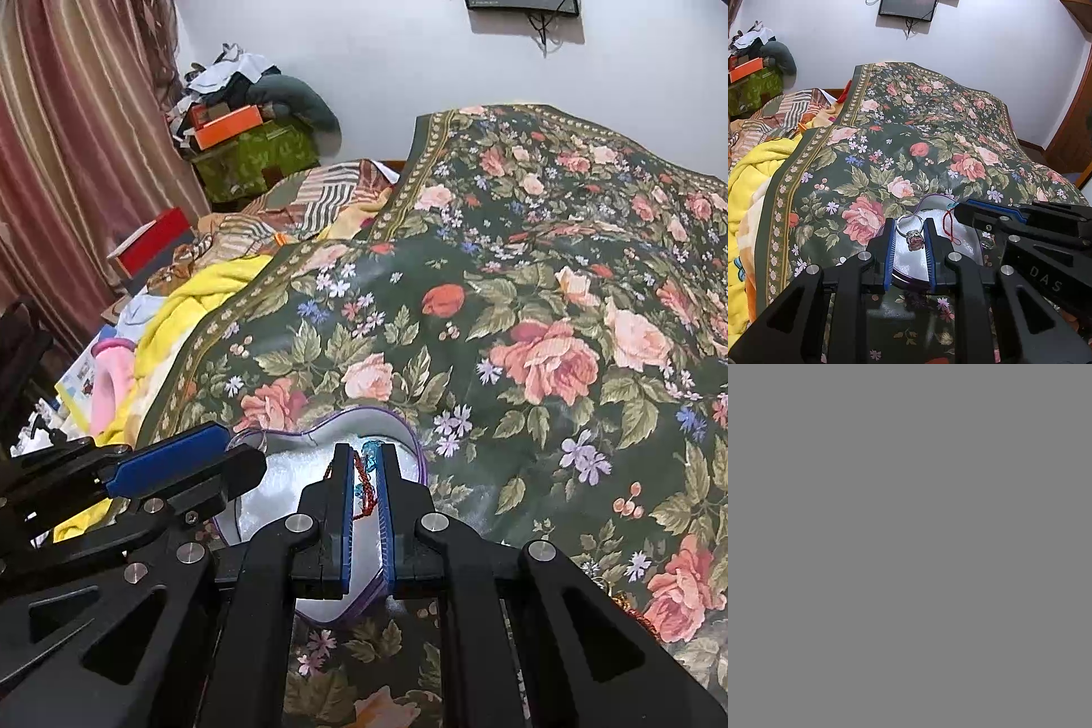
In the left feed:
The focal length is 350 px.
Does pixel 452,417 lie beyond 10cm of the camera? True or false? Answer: true
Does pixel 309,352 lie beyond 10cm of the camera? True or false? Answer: true
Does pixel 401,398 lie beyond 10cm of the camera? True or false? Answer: true
